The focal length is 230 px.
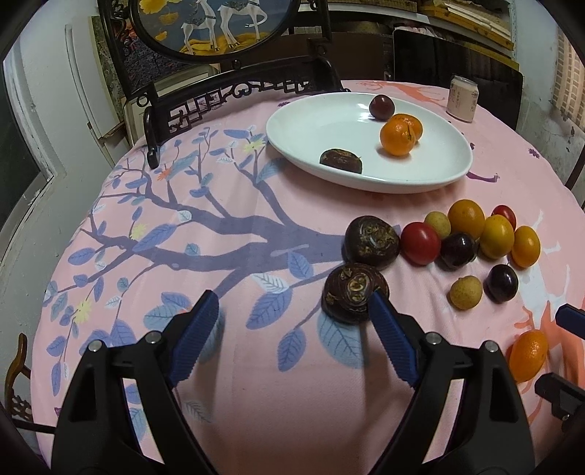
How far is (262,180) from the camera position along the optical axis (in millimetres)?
225

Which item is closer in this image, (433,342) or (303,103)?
(433,342)

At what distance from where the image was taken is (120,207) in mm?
251

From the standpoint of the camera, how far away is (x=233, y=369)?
4.61 inches

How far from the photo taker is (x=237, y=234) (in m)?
0.187

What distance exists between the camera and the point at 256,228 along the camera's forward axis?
0.188 metres

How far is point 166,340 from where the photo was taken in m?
0.071

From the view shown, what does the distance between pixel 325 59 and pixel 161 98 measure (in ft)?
1.056

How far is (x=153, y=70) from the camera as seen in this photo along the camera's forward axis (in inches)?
34.50

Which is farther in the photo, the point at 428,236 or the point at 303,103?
the point at 303,103

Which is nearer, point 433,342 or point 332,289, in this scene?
point 433,342

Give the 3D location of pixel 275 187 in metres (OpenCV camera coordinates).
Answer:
(-0.017, -0.043, 0.217)

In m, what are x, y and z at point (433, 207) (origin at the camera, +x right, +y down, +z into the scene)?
(0.133, -0.023, 0.182)

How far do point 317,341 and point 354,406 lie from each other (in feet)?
0.159

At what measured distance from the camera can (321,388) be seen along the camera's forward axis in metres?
0.107

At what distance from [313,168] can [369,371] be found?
0.511 ft

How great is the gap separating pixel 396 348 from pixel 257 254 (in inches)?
4.76

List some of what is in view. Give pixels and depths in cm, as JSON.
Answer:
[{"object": "dark brown round fruit", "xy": [355, 294], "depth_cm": 12.4}]
